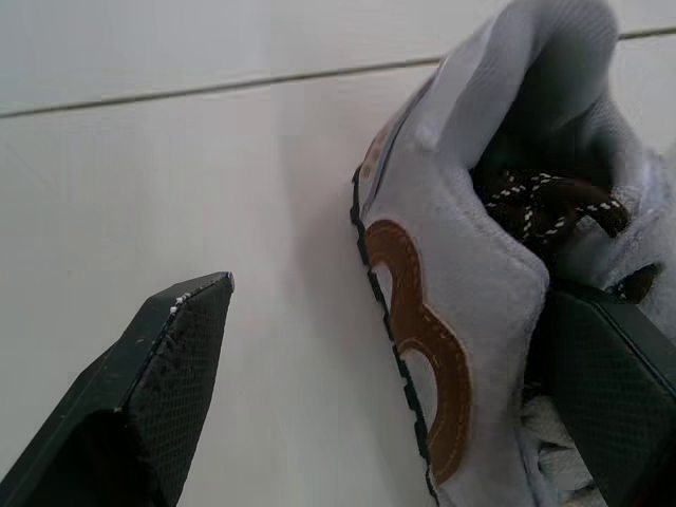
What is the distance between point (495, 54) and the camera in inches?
2.81

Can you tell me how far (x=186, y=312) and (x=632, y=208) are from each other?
82mm

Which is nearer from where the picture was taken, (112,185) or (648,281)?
(648,281)

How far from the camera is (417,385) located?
0.314 ft

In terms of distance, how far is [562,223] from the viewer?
79 mm

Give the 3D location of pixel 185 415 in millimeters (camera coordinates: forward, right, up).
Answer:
(71, -26, -28)

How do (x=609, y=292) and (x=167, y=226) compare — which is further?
(x=167, y=226)

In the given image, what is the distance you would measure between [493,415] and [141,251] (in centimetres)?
10.6

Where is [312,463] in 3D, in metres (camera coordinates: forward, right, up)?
(0.111, -0.007, -0.057)

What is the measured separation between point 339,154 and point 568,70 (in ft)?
0.26

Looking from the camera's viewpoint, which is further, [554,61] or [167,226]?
[167,226]

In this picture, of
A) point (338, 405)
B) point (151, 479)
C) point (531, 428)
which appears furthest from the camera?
point (338, 405)

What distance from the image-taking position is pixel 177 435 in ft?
0.22

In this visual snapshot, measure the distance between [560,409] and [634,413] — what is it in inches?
0.74

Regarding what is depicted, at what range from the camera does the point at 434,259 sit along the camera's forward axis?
0.282ft

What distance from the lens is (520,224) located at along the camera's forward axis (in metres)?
0.08

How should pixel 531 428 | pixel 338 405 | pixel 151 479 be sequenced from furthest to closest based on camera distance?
pixel 338 405, pixel 531 428, pixel 151 479

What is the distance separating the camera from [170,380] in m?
0.07

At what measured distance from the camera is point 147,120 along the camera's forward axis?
0.14 meters

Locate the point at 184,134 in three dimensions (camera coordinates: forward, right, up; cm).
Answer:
(13.9, -5.2, 3.9)

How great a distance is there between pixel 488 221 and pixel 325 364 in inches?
2.57

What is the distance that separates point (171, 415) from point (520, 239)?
0.236 feet

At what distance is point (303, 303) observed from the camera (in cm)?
12.6
